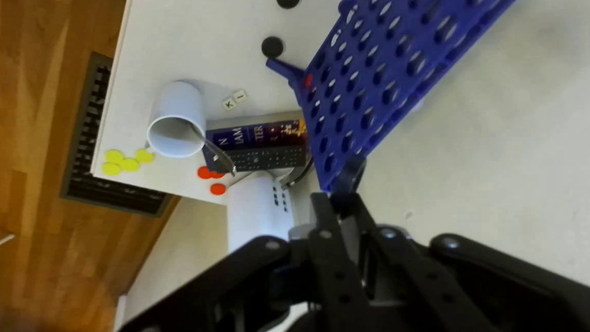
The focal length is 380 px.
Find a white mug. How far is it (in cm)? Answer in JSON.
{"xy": [177, 111], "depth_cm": 51.1}
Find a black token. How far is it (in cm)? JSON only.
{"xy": [286, 4], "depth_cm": 50.8}
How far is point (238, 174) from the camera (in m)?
0.74
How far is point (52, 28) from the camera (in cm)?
110.9
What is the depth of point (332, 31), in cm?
48.9
